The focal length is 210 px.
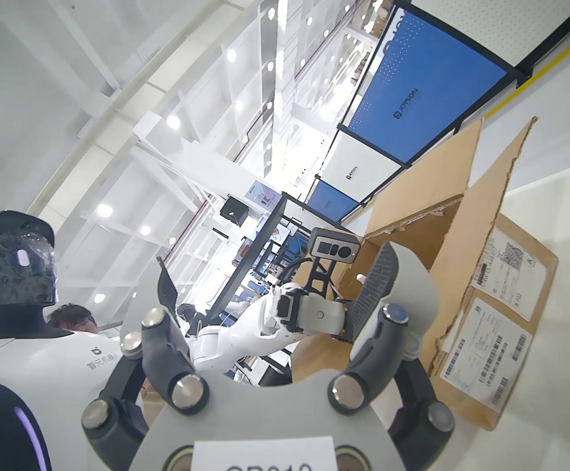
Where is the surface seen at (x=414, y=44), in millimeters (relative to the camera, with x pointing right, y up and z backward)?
(1192, 1677, -1643)

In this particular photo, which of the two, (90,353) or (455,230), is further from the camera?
(90,353)

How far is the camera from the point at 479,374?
0.228 m

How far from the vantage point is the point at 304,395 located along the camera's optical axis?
60 mm

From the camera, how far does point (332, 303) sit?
10.29 inches

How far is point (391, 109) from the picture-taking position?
226.7 cm

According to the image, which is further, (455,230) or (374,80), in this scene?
(374,80)

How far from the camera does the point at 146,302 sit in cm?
9.4

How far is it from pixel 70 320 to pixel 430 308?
142.4cm

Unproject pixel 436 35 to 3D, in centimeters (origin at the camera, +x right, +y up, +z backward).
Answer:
(129.5, 164.7, -150.1)

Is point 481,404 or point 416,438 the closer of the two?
point 416,438

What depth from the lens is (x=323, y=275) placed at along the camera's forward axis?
33.7 centimetres

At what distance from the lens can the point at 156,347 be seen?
0.245 ft

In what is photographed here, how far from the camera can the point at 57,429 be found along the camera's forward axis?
11.80 inches

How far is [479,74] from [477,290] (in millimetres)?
2449

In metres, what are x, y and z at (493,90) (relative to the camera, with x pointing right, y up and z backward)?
(1.877, 1.292, -1.601)

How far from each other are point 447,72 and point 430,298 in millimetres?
2626

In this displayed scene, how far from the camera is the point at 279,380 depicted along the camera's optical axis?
1.441 metres

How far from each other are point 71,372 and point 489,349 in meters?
0.624

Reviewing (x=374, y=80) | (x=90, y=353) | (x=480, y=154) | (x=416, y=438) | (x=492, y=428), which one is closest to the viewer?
(x=416, y=438)

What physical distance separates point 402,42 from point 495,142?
3.773 feet

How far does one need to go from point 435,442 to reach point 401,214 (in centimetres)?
38.9

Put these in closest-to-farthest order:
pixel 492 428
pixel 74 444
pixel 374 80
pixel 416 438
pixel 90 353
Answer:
pixel 416 438 → pixel 492 428 → pixel 74 444 → pixel 90 353 → pixel 374 80
